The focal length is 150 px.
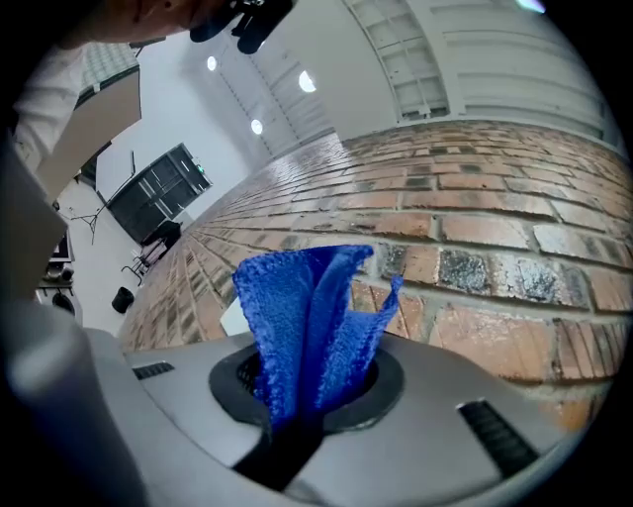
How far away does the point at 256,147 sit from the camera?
151.12 inches

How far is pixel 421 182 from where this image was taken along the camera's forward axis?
21.9cm

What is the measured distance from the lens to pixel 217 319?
0.208 meters

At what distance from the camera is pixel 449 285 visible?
104 mm

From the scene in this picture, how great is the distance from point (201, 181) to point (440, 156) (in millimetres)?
4849

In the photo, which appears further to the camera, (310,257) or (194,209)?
(194,209)

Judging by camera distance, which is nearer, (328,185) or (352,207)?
(352,207)

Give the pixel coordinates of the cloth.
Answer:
[307,315]

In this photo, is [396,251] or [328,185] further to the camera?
[328,185]

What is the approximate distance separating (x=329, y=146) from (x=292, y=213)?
2.939ft

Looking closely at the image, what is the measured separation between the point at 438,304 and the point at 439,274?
0.030m

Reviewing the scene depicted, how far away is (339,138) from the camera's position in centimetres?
88.1

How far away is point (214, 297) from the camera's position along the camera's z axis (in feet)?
0.847

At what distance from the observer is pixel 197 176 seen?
3.153 m

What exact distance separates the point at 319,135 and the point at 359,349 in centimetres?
408.0

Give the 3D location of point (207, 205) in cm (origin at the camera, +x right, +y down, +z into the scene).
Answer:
(-302.9, -123.1, 347.2)

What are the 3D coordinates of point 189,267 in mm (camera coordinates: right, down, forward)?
(-525, 72, 500)

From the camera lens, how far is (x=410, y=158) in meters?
0.300
